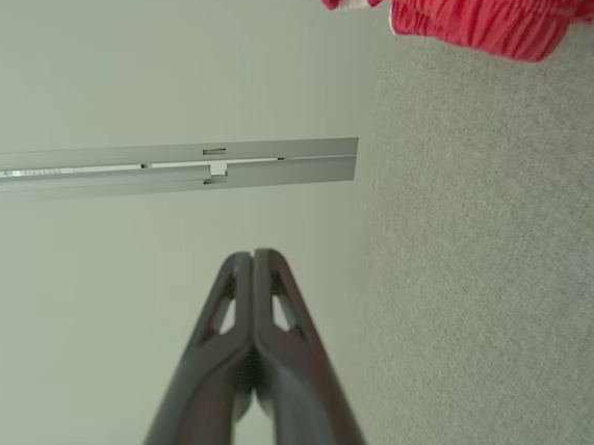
Need depth of the spot at x=69, y=109 from the camera. Measure in cm.
70.2 centimetres
If I'm looking through this camera, how far away is the spot at x=425, y=367, in cm?
30.9 centimetres
Checking: how far is the spot at x=409, y=188 from my camera right now, in cm?
32.7 centimetres
